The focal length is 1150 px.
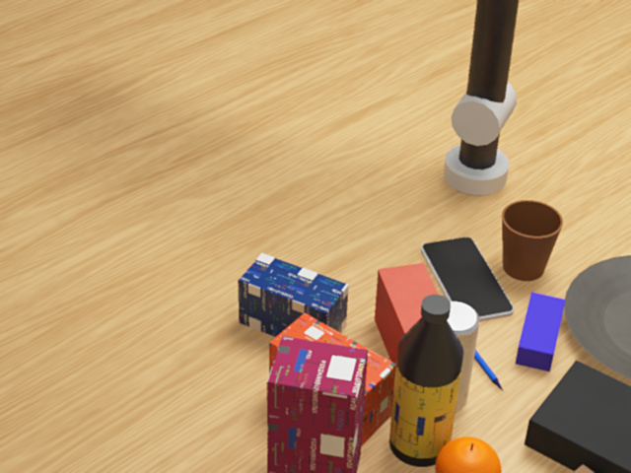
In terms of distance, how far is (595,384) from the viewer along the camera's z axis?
1311mm

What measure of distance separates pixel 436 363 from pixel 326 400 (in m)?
0.123

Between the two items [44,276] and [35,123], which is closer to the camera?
[44,276]

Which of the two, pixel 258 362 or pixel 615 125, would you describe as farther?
pixel 615 125

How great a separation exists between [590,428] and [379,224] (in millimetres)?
459

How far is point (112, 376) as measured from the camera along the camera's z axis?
1.364 metres

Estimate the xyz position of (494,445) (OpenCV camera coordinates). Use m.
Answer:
(0.201, 0.236, 1.295)

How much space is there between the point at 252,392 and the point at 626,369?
0.445 metres

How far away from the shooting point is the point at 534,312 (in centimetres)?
142.1

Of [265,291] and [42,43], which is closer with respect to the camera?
[265,291]

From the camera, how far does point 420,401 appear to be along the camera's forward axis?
1203 millimetres

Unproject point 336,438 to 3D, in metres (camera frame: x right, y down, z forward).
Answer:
(0.021, 0.204, 1.164)

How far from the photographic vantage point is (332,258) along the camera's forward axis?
5.050 feet

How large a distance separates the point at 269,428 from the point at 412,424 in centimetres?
16.0

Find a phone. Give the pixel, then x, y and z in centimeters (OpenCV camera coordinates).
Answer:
[466, 277], at (19.8, 5.3, 150.4)

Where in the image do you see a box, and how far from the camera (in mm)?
[315, 407], 1142 mm

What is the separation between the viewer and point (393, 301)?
53.27 inches

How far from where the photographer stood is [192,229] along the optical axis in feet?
5.187

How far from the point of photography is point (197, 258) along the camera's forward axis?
1.533 m
